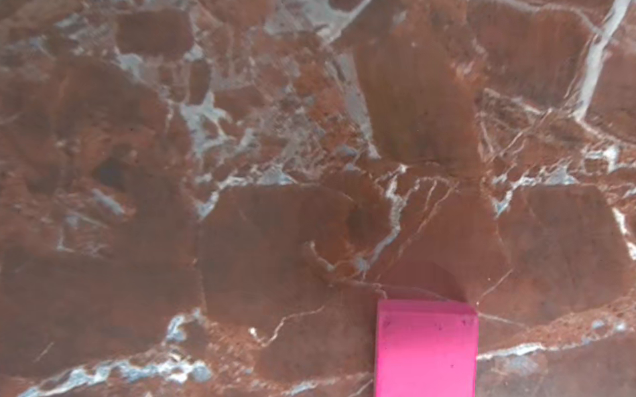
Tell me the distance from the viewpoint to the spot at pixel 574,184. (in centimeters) 13.1
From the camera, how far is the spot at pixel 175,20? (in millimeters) 145
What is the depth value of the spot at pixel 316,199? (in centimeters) 14.1
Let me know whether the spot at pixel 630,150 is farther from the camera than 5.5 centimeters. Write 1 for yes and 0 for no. 1
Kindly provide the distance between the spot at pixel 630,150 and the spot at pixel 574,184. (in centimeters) 2.2
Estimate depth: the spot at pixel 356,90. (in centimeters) 13.9
